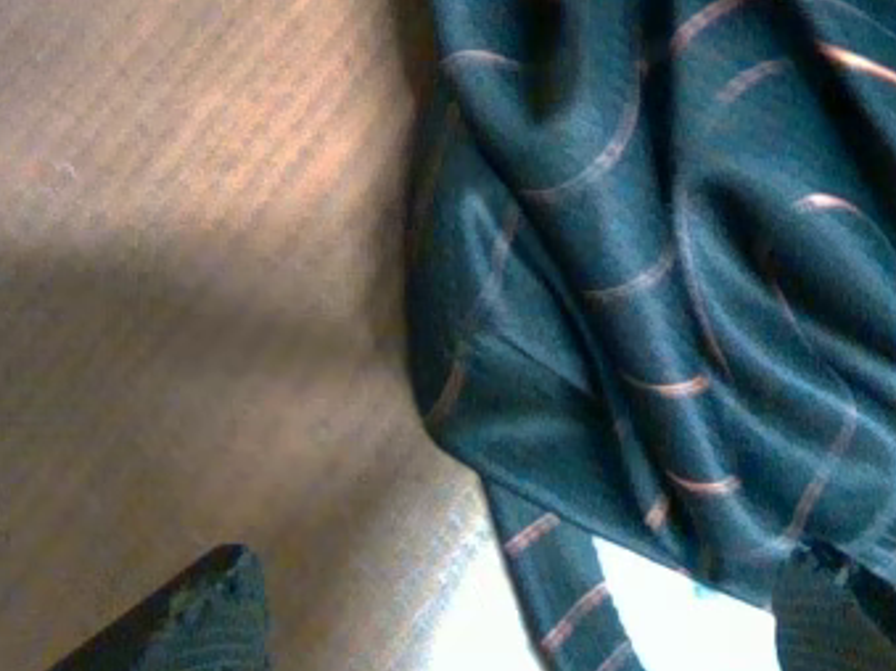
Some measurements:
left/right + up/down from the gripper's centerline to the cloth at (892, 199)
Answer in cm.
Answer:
5.5 centimeters to the right / 2.8 centimeters up
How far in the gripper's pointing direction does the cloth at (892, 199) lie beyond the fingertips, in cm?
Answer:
4.9 centimeters
